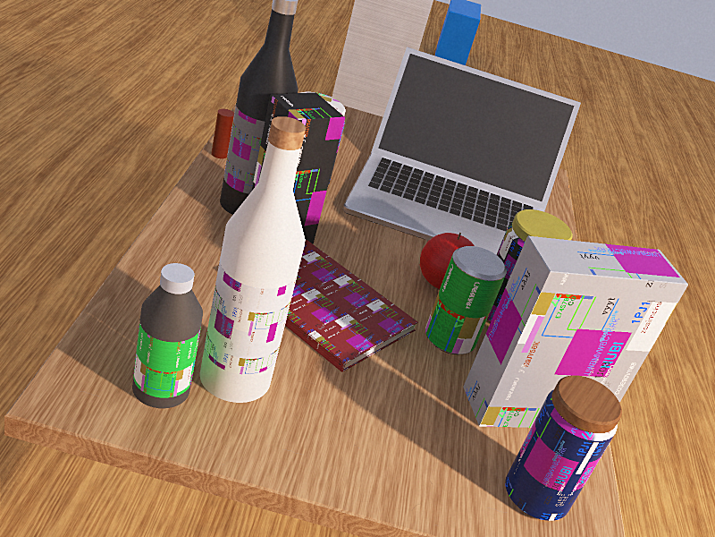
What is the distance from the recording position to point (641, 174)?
11.732ft

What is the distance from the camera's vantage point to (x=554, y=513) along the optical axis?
800 mm

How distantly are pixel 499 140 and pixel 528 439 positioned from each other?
0.684 metres

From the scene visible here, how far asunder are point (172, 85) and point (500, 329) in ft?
8.439

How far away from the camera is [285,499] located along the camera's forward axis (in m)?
0.765

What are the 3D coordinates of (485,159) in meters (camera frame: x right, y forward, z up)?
(0.214, 1.358, 0.181)

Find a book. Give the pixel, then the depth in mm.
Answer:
(341,312), 986 mm

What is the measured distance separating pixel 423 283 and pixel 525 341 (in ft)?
0.951

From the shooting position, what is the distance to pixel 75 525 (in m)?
1.520

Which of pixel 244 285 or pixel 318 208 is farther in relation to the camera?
pixel 318 208

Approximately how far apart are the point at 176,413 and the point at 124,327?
0.138 metres

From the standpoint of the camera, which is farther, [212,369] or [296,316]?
[296,316]

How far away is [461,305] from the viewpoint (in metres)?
0.950

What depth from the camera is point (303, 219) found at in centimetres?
108.0

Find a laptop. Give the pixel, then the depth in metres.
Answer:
(461, 152), 1.360 metres

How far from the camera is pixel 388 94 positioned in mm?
3077

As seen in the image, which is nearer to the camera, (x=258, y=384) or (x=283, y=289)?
(x=283, y=289)

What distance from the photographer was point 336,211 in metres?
1.206

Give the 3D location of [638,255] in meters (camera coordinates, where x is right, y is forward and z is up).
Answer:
(0.295, 0.853, 0.014)
